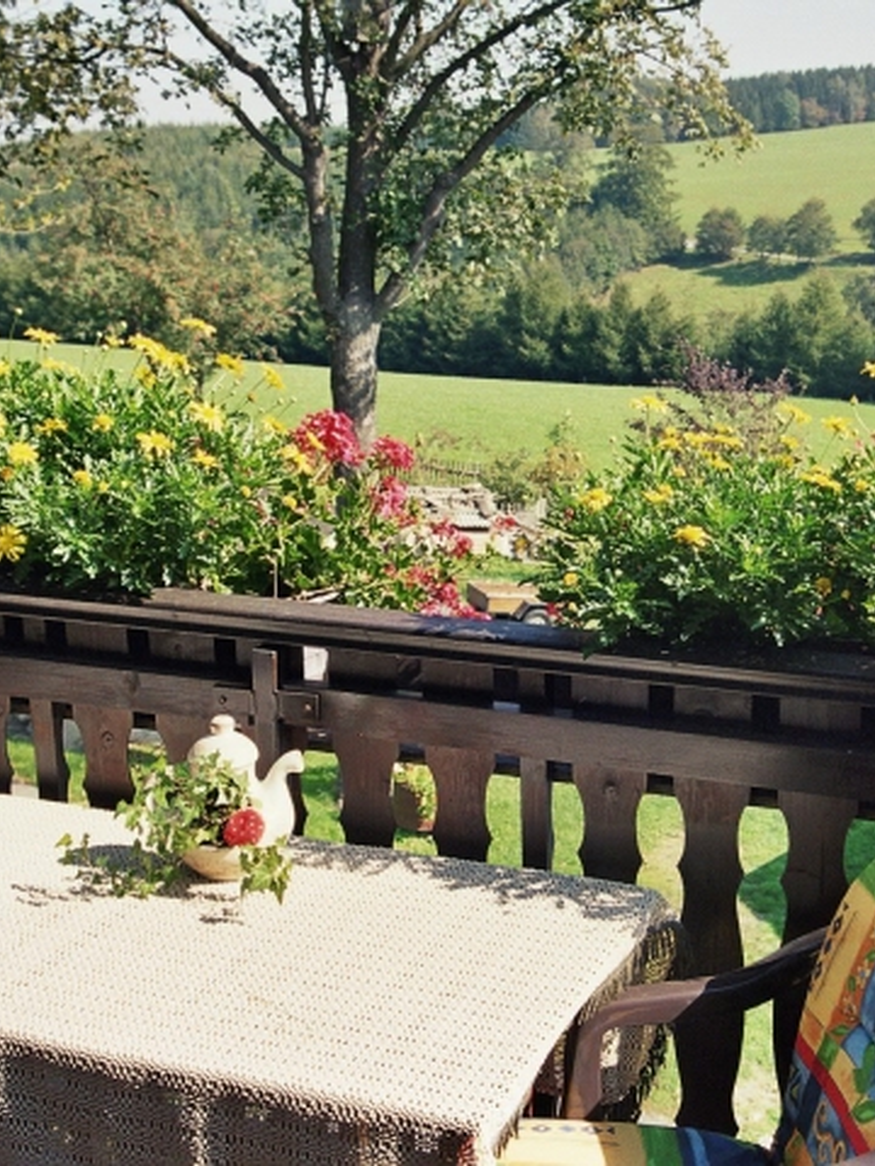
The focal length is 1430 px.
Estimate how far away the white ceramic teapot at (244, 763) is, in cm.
196.2
